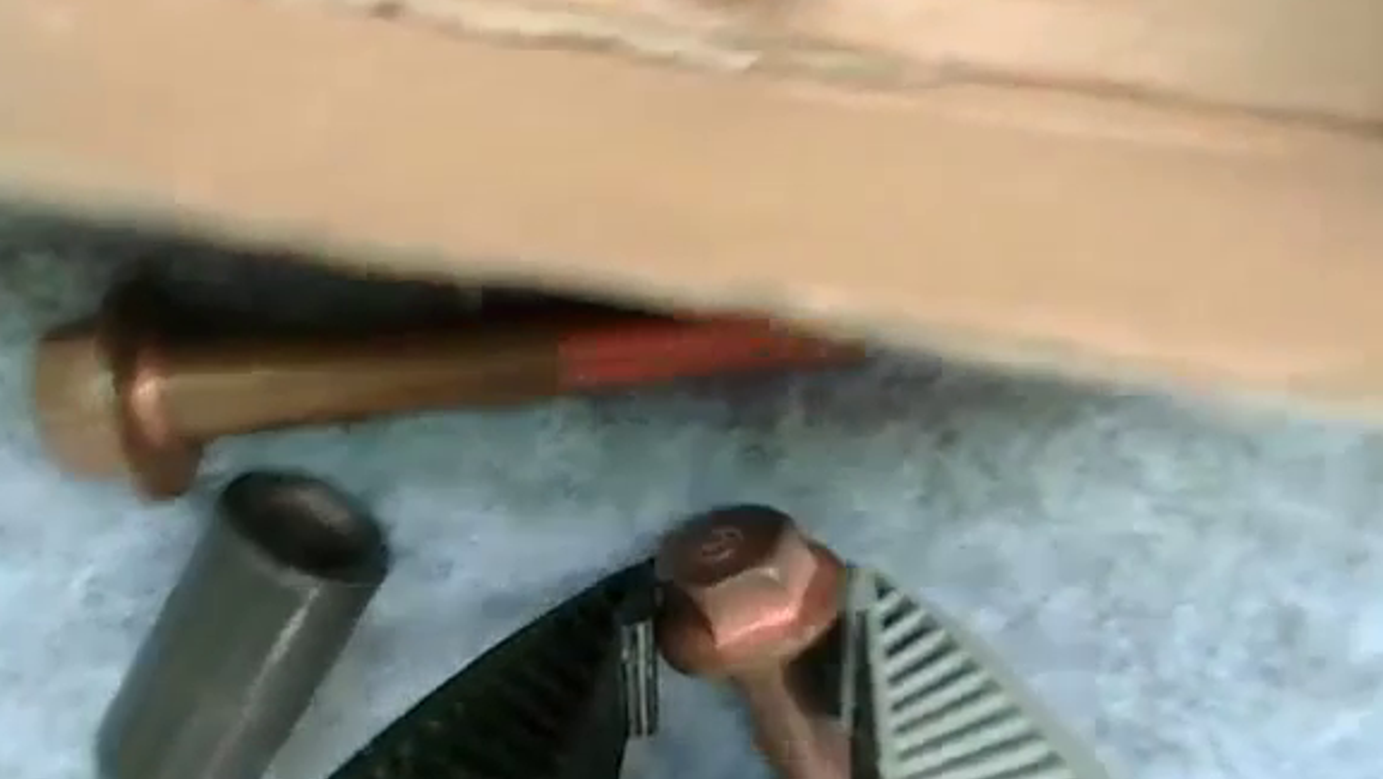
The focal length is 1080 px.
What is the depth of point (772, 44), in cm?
10.4
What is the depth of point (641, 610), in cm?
11.5
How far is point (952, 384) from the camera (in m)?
0.116
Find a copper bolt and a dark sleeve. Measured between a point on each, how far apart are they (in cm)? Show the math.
Copper bolt: pixel (761, 653), depth: about 10.7 cm
Dark sleeve: pixel (245, 636), depth: about 11.3 cm
Offset across the image: about 5.3 cm
Depth offset = 11.3 - 10.7 = 0.6 cm
Distance = sqrt(offset across the image^2 + depth offset^2) = sqrt(5.3^2 + 0.6^2) = 5.3 cm
